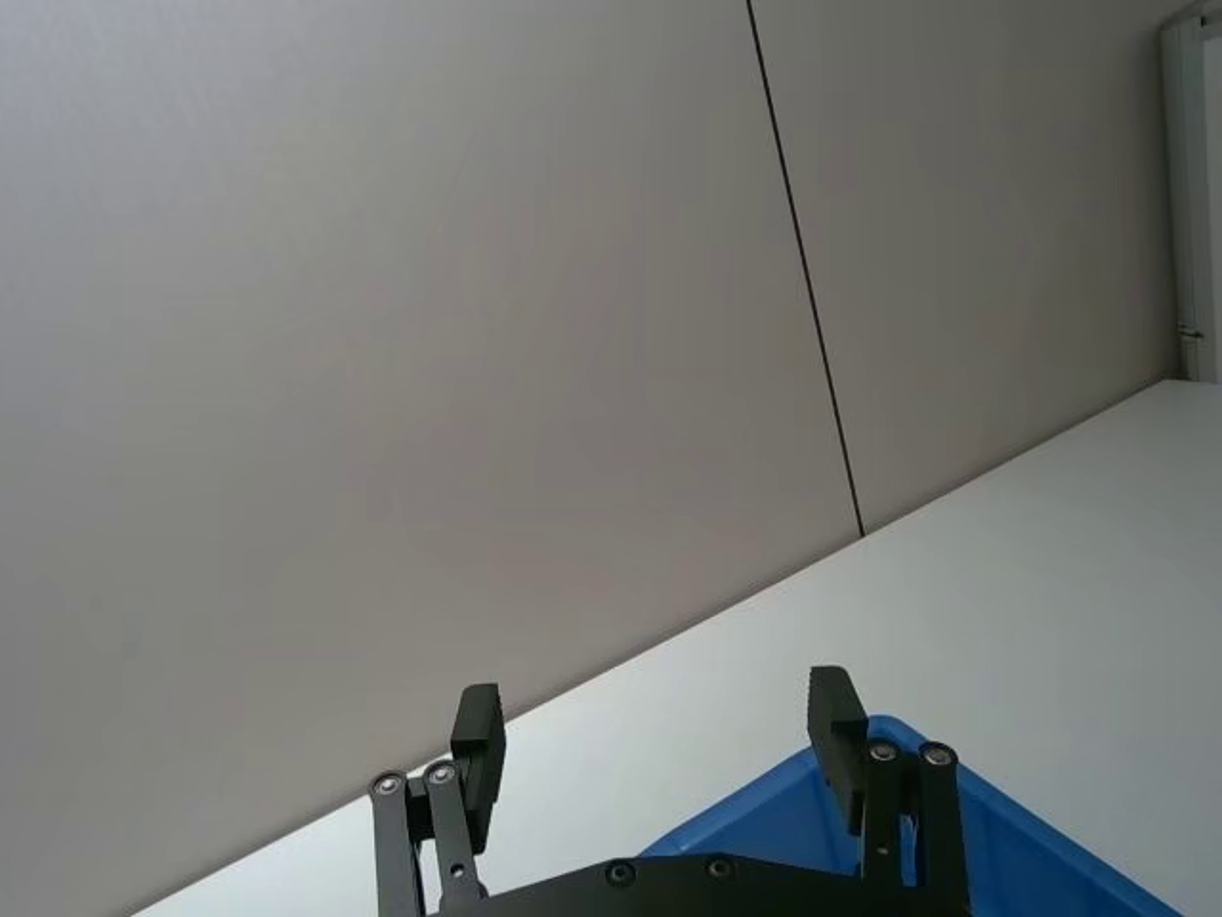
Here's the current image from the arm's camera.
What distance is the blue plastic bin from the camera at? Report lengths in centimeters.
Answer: Around 30.2 centimetres.
